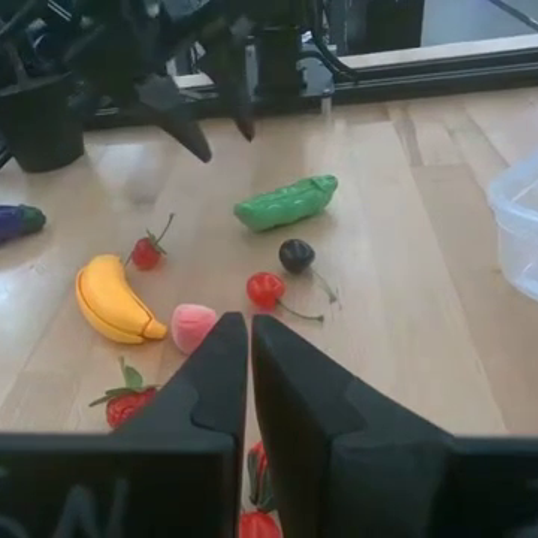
I'd like to know the width of the yellow banana at [115, 311]. -> 0.036 meters.
What distance is the yellow banana at [115, 311] from the camera at? -> 0.317 meters.
